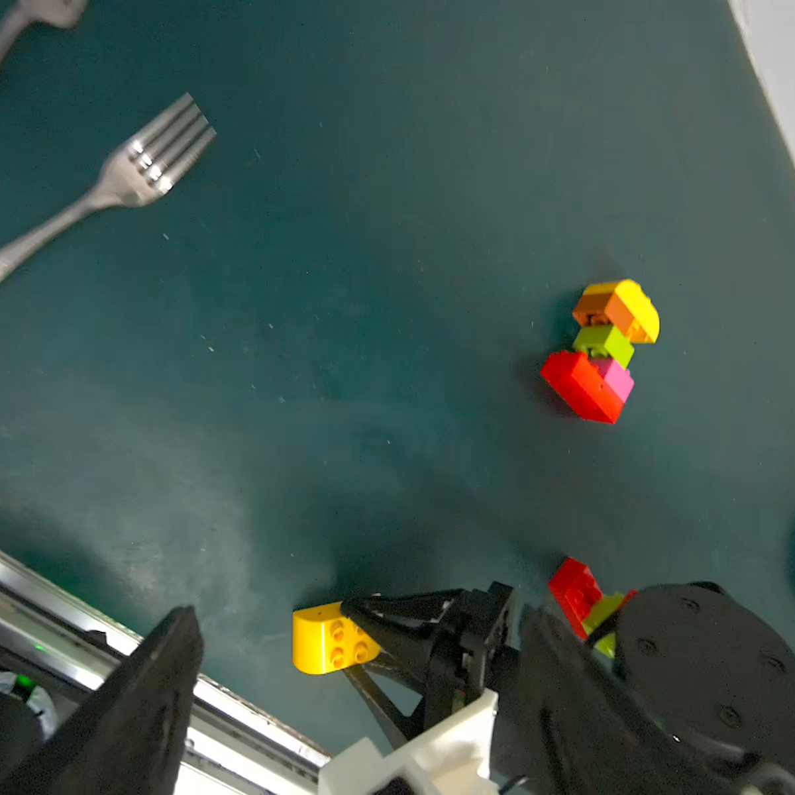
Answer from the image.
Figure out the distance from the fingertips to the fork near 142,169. 23.8 cm.
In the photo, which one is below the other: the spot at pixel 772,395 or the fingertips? The fingertips.
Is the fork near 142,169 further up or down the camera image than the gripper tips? Up.
